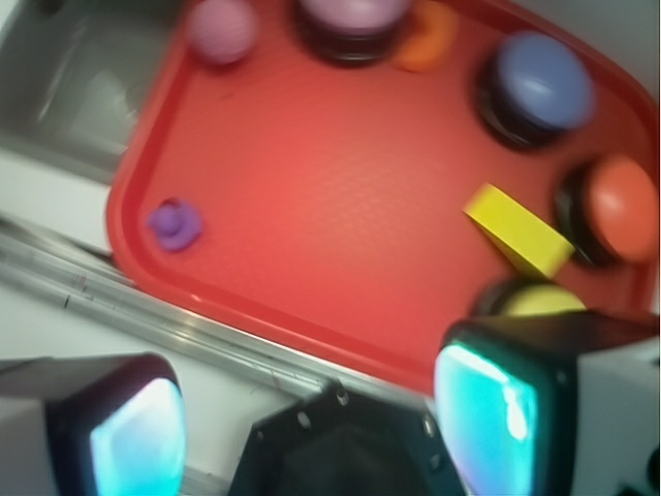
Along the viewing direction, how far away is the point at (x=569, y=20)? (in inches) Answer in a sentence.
The camera is separated from the point at (x=569, y=20) by 9.9 in.
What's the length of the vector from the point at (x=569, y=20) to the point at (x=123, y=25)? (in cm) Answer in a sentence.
The estimated distance from the point at (x=123, y=25) to the point at (x=569, y=20) is 36.6 cm.
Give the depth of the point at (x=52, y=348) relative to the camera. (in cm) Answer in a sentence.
The z-distance from the camera to the point at (x=52, y=348) is 22.9 cm.
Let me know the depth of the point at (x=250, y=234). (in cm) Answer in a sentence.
The distance between the lens and the point at (x=250, y=234) is 23.5 cm.
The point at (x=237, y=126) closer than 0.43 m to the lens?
yes
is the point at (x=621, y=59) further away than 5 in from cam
yes
